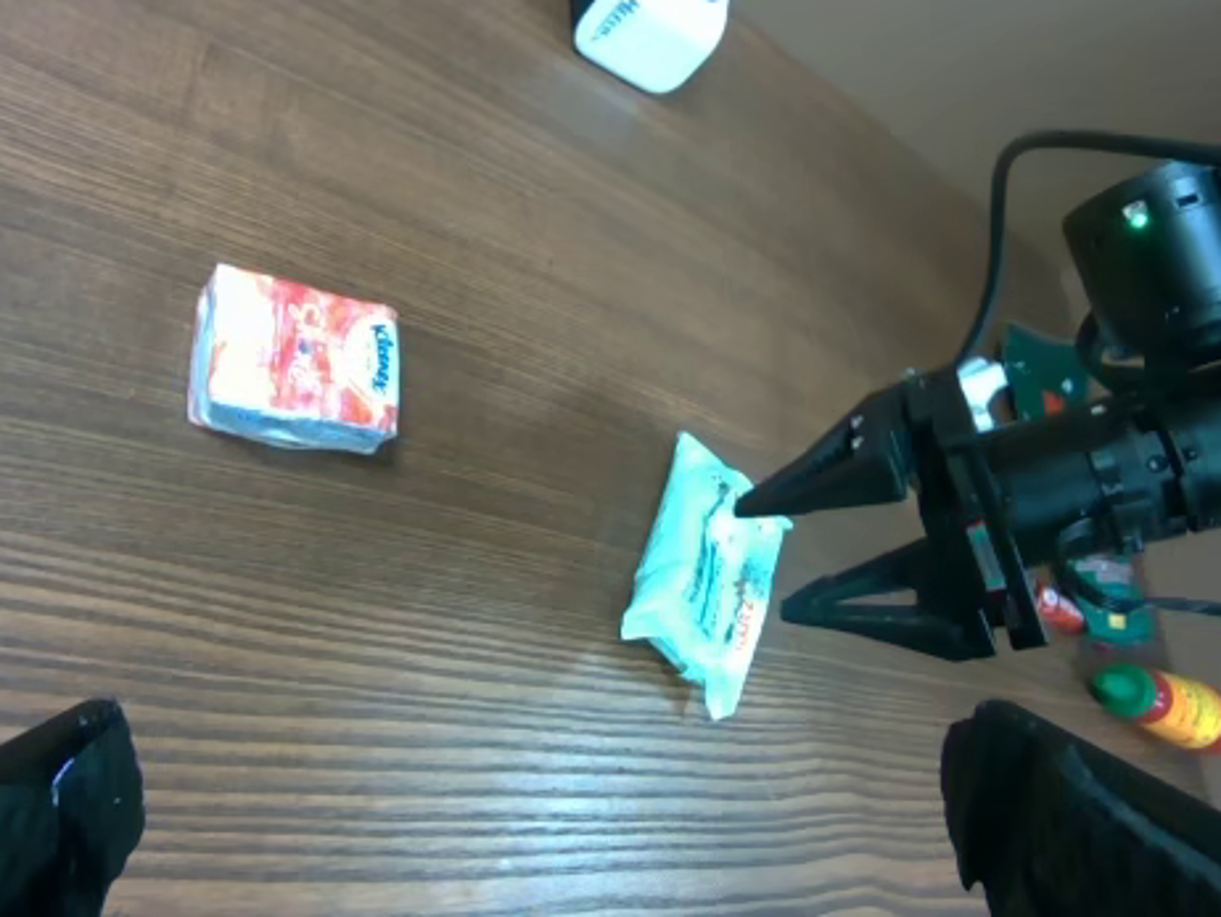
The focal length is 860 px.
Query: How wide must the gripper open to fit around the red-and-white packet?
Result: 7.2 centimetres.
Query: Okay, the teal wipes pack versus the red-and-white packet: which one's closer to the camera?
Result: The red-and-white packet.
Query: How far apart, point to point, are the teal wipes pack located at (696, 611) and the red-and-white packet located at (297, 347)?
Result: 21.8 centimetres.
